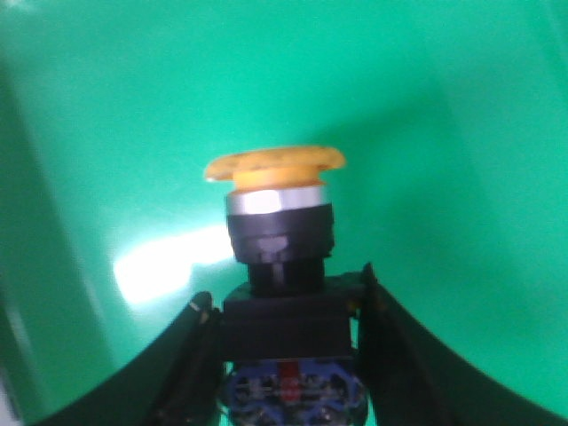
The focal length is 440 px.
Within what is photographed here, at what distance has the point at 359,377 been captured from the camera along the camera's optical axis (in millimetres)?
74

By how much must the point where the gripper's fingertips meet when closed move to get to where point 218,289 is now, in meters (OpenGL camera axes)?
(-0.028, -0.003, -0.062)

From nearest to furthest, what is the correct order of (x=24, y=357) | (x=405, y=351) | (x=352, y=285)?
(x=405, y=351), (x=352, y=285), (x=24, y=357)

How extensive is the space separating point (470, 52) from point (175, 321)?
0.155 meters

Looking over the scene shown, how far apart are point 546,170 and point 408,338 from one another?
130 mm

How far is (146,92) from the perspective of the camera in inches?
7.27

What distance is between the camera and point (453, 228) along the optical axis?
0.178 meters

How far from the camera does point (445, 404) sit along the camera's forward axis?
6.5 cm

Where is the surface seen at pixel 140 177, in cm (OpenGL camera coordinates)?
(-5.9, 1.0, -18.4)

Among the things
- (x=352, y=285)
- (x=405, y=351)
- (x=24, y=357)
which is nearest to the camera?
(x=405, y=351)

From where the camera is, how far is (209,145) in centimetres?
18.2

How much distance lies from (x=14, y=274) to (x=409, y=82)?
180 millimetres

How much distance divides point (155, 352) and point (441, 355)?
5.2cm

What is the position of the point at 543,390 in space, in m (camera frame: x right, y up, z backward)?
(0.106, -0.075, -0.177)

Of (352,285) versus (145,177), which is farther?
(145,177)

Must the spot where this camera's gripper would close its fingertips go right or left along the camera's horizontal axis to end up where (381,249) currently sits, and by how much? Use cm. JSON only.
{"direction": "right", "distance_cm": 3.8}

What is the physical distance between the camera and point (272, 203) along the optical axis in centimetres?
10.0

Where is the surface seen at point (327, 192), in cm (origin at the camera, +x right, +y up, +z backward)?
(1.1, 0.3, -10.9)

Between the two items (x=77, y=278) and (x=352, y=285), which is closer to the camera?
(x=352, y=285)

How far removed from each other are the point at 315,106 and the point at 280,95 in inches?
0.59

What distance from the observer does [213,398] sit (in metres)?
0.068

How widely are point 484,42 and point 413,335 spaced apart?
0.461 feet

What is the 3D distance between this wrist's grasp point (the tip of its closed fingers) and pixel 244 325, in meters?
0.026

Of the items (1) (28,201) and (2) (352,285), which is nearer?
(2) (352,285)

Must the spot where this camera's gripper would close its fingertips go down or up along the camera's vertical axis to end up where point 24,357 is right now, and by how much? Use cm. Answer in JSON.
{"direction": "down", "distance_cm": 3.0}

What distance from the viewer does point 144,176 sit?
0.184 m

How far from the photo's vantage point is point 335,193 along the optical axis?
178 mm
